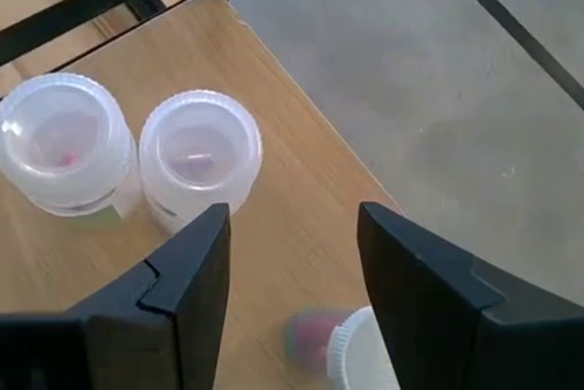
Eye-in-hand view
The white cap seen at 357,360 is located 34mm from the end effector's fingertips.
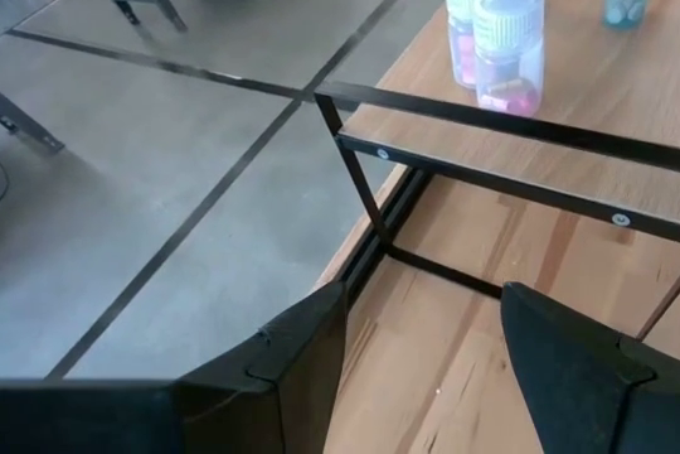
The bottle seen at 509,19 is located 146mm from the end effector's fingertips.
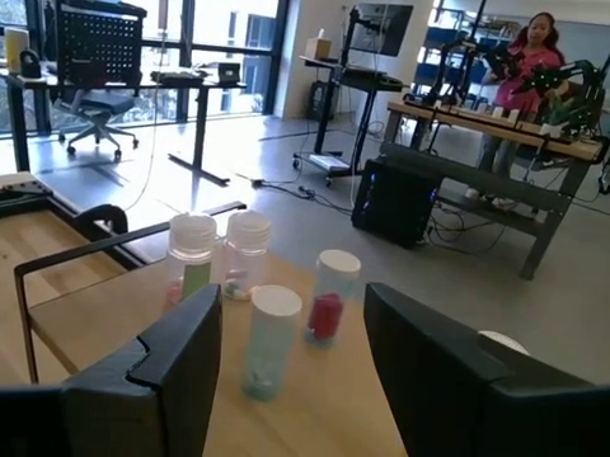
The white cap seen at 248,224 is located 186mm from the end effector's fingertips.
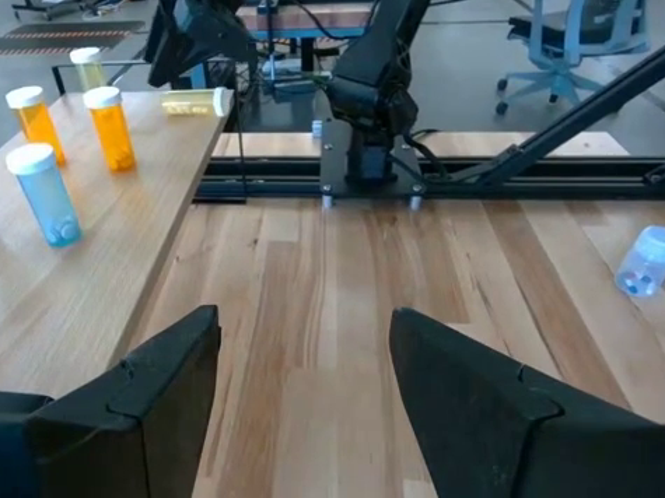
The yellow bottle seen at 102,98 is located 287mm from the end effector's fingertips.
